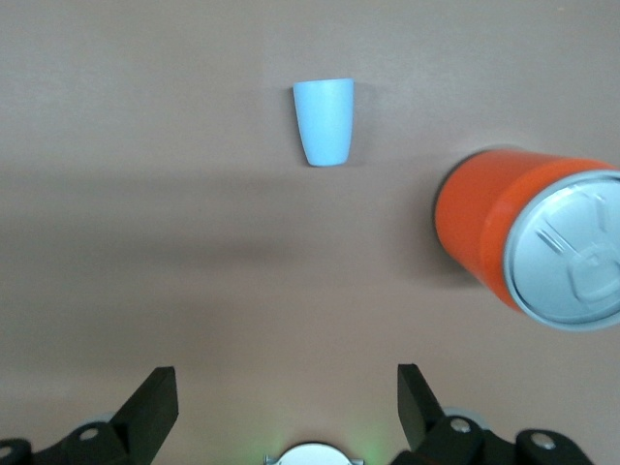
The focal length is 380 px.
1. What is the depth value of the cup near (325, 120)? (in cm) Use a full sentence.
The distance between the lens and the cup near (325, 120) is 46.4 centimeters.
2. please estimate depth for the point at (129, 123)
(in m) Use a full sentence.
The point at (129, 123) has a depth from the camera of 0.533 meters.
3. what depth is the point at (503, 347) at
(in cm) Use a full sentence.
The estimated depth of the point at (503, 347) from the camera is 62.4 centimeters.
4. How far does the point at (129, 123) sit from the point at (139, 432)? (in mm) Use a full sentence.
Between the point at (139, 432) and the point at (129, 123), the distance is 514 millimeters.
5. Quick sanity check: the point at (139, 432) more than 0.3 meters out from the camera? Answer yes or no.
no
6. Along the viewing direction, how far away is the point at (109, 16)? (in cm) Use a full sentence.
The point at (109, 16) lies at roughly 49.4 centimeters from the camera.
